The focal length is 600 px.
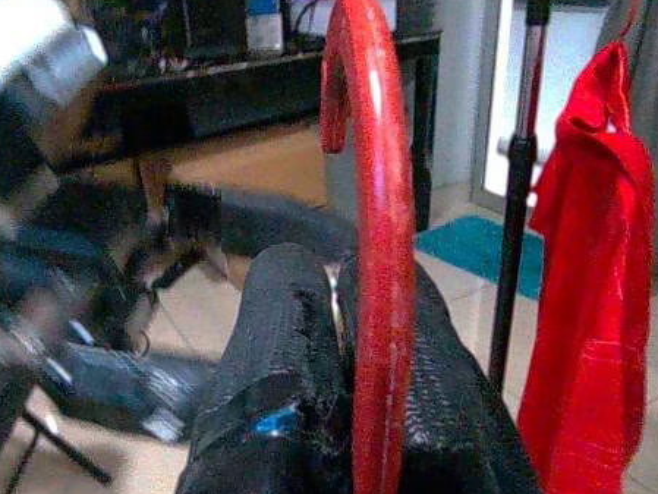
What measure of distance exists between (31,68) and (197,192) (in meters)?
0.06

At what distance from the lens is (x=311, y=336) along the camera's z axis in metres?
0.07

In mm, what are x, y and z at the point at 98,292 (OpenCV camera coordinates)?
(-68, 14, 173)

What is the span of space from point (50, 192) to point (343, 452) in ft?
0.52

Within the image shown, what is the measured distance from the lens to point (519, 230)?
737mm

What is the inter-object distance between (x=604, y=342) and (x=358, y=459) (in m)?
0.49

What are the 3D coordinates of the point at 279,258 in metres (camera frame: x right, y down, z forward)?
(-0.008, 0.002, 0.092)

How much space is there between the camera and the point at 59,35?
6.16 inches

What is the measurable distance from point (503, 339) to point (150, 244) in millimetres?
669

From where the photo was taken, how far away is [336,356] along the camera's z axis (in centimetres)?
6.7

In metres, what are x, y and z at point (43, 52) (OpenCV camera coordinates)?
(-0.076, -0.052, 0.152)

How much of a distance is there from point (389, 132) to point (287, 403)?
0.094 feet

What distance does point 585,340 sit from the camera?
511 millimetres

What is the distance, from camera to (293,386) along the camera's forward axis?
62mm

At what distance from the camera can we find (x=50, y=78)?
0.501ft

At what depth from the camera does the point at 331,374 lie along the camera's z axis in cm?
6.5

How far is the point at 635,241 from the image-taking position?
1.582 ft
